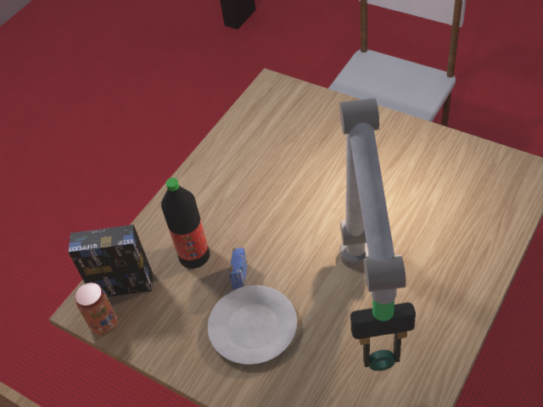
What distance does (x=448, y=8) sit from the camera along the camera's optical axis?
8.928 feet

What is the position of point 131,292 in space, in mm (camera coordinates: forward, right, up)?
(1985, -377, -238)

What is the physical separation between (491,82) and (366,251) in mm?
1925

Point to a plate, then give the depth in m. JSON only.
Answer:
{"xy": [252, 324], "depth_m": 1.892}

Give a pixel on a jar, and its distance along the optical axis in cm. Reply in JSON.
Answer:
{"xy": [96, 309], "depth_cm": 182.4}

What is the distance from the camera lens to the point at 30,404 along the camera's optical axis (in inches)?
57.51

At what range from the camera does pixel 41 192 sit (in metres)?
3.388

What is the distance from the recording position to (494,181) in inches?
83.30

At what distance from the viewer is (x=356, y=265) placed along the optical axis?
1959 mm

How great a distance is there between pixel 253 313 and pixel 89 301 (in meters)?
0.414

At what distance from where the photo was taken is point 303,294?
1.938 m

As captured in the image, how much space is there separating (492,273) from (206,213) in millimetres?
810

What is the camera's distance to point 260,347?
6.064 ft

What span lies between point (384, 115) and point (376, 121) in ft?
2.895

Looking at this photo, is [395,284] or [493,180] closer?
[395,284]

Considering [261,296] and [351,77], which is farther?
[351,77]

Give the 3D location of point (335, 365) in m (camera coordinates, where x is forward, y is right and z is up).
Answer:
(1.802, 0.156, -0.394)

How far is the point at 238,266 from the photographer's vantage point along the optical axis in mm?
1922
